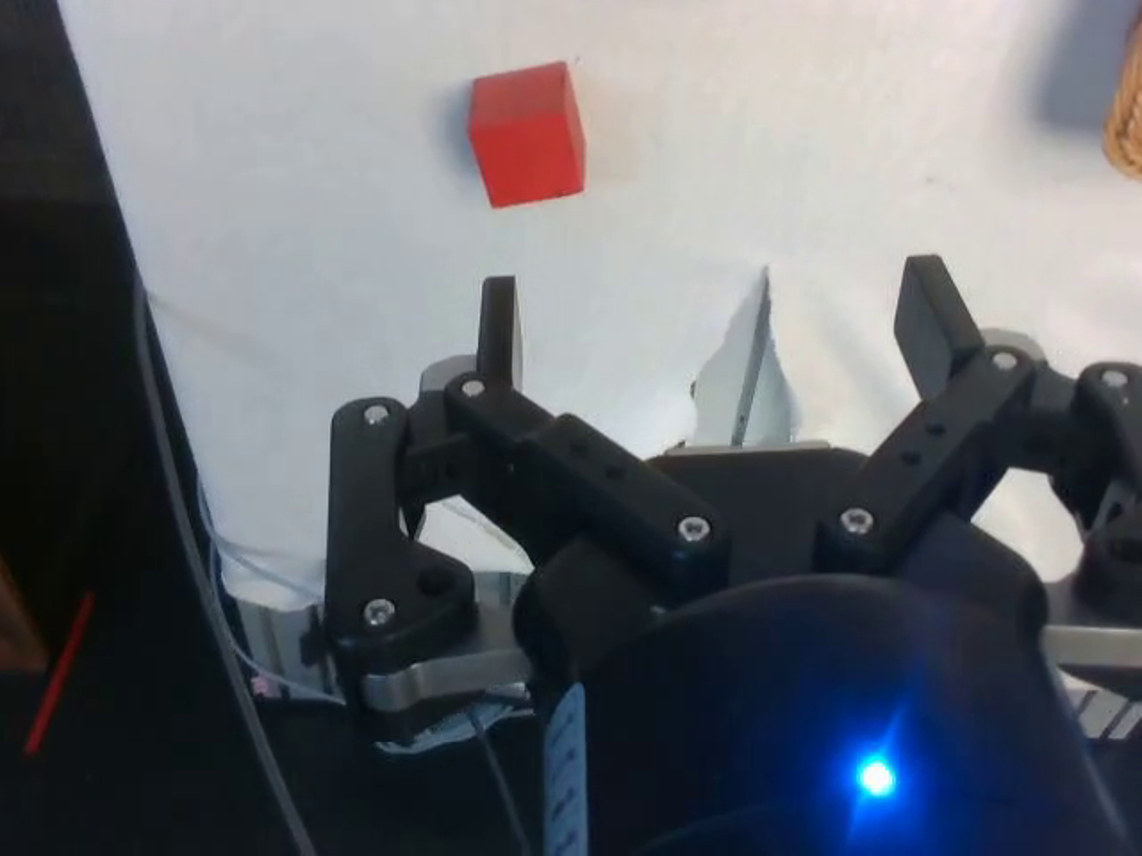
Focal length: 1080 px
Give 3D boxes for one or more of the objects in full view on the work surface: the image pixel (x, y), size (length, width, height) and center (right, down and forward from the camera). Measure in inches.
1. red cube: [525, 132]; [2.0, 1.9, 2.3]; [-0.7, -6.0, 21.9] in

